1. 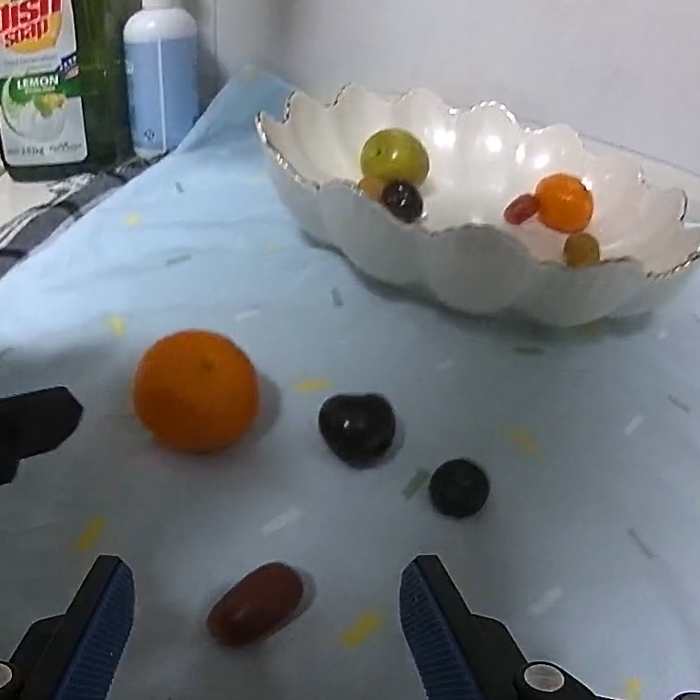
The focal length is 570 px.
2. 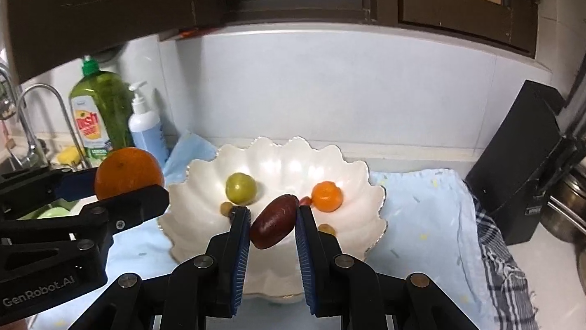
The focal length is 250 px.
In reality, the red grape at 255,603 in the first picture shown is 0.017 m wide.
